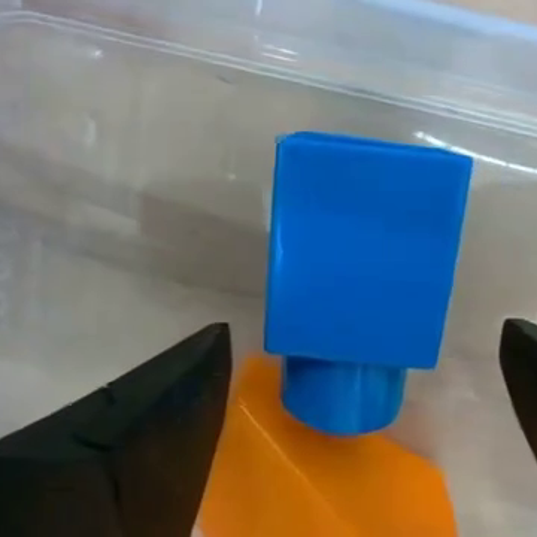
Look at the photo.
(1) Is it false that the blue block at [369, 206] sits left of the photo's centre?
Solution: yes
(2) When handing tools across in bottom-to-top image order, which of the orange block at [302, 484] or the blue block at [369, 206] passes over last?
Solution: the blue block
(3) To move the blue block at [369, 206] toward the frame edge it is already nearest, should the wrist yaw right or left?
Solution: left
